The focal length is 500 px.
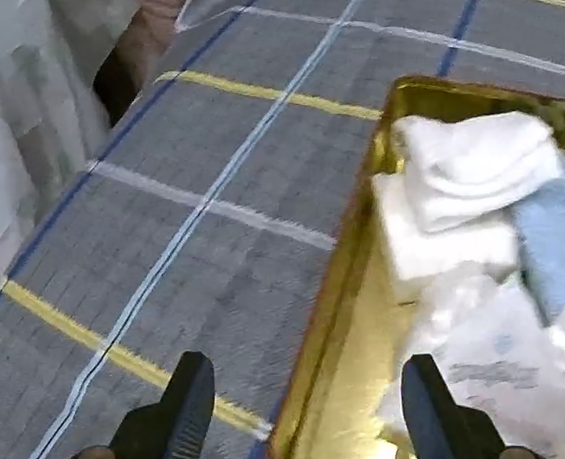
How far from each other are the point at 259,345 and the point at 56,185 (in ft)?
2.19

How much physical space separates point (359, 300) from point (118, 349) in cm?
13.6

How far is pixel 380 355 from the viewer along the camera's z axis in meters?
0.24

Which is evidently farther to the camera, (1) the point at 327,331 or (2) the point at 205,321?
(2) the point at 205,321

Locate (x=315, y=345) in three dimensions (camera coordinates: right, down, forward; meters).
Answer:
(0.014, 0.049, 0.206)

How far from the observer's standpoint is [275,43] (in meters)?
0.41

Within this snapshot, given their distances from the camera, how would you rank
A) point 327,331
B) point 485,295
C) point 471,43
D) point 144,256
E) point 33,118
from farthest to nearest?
point 33,118
point 471,43
point 144,256
point 327,331
point 485,295

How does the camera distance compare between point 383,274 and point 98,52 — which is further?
point 98,52

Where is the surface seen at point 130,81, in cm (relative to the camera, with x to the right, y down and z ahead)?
(-28.4, -27.4, 85.9)

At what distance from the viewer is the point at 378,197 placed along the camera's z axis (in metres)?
0.26

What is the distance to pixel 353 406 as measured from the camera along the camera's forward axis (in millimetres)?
222

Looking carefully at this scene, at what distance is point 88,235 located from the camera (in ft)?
1.03

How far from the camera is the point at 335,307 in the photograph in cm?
23.5

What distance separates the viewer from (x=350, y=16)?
41.8 cm

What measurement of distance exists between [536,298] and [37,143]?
2.459 ft

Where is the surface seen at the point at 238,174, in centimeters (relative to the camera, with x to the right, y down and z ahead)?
(-2.9, -3.6, 32.4)

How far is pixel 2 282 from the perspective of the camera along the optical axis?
303mm

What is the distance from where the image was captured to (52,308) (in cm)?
28.4

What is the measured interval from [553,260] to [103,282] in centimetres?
25.3

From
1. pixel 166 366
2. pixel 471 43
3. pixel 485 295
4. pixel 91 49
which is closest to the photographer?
pixel 485 295

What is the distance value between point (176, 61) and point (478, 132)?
0.956ft

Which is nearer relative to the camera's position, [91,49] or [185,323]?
[185,323]

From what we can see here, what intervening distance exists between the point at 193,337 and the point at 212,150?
0.460 ft
